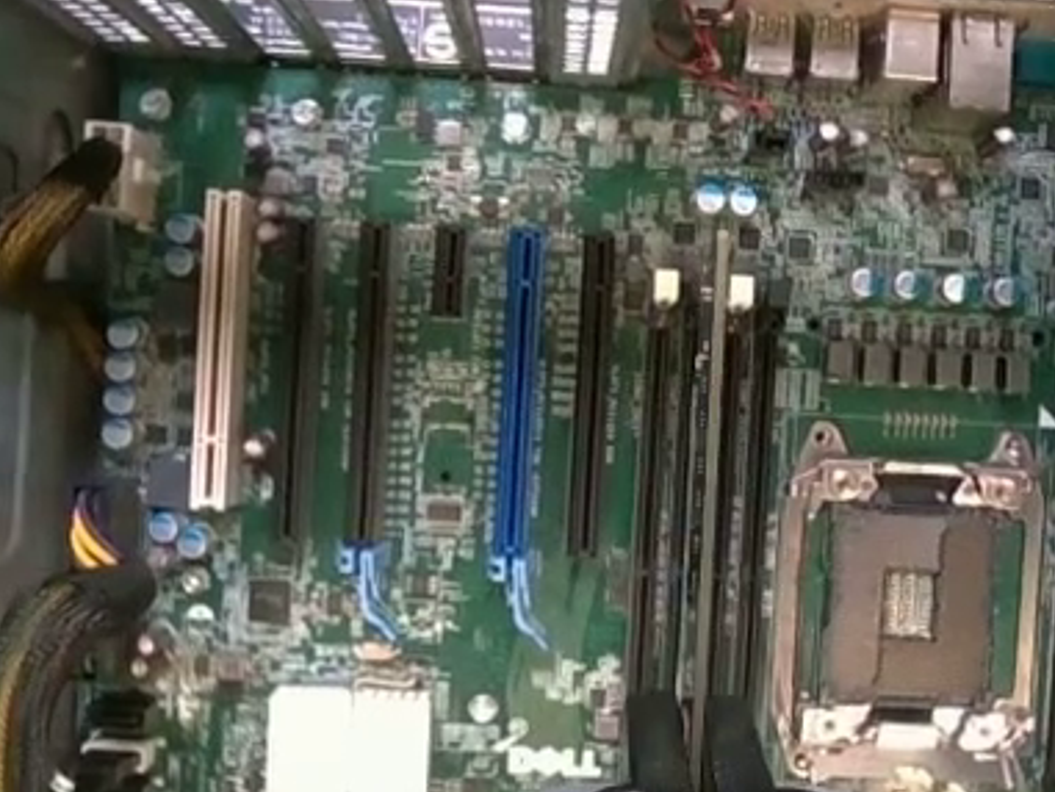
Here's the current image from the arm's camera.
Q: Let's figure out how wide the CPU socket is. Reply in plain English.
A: Around 7.7 centimeters across.
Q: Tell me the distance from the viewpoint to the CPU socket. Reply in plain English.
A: Around 31.4 centimeters.
